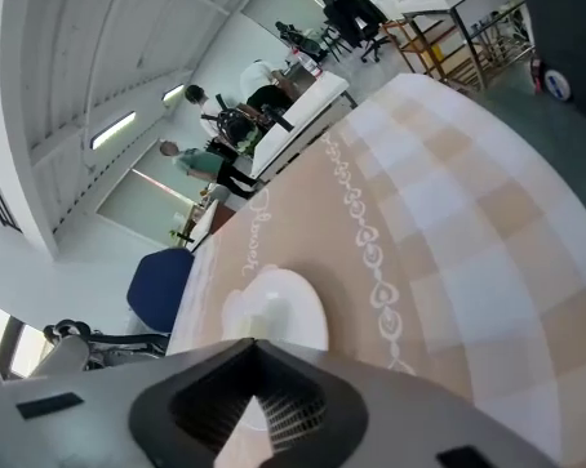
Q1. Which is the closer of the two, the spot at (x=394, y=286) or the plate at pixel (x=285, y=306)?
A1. the spot at (x=394, y=286)

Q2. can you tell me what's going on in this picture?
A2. a tilted view from a gripper over a table with a beige and white checked cloth and a white plate, with people standing by tables in a bright room behind it.

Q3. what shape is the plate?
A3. round

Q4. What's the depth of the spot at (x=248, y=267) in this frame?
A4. roughly 27.0cm

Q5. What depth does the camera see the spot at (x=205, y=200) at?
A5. roughly 426.8cm

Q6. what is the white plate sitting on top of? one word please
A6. tablecloth

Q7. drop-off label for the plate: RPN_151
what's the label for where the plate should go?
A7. RPN_151

